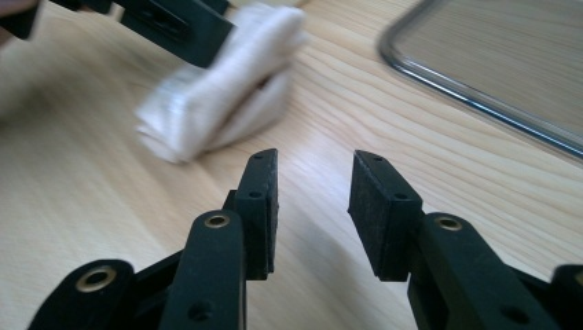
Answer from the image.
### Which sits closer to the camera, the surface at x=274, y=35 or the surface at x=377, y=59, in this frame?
the surface at x=274, y=35

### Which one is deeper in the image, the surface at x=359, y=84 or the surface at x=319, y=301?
The surface at x=359, y=84 is the more distant one.

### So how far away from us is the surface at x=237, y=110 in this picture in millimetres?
148 mm, roughly.

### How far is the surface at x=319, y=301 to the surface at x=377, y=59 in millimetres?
Straight line: 145 mm.

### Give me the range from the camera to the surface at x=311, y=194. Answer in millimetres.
It's about 137 mm away.

